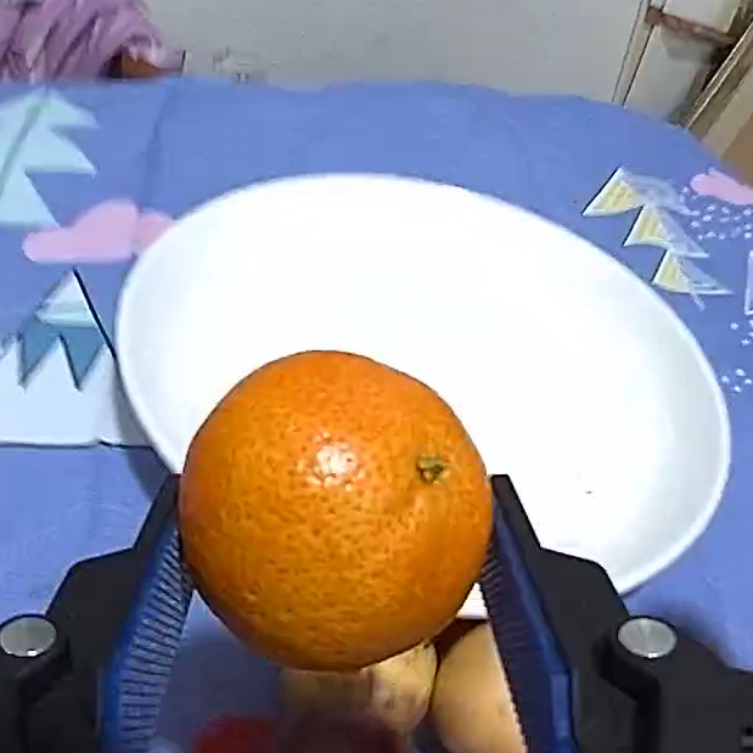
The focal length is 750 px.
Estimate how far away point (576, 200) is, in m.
0.488
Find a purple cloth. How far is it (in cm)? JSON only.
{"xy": [44, 6], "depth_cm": 86.0}
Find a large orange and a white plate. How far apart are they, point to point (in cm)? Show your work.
Large orange: pixel (335, 506), depth ≈ 9.0 cm
White plate: pixel (585, 391), depth ≈ 33.7 cm
Gap across the image ≈ 11.9 cm
Depth gap = 33.7 − 9.0 = 24.7 cm
Distance = √(gap across the image² + depth gap²) = √(11.9² + 24.7²) = 27.4 cm
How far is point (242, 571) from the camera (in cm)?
9.1
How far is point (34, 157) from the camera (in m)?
0.407
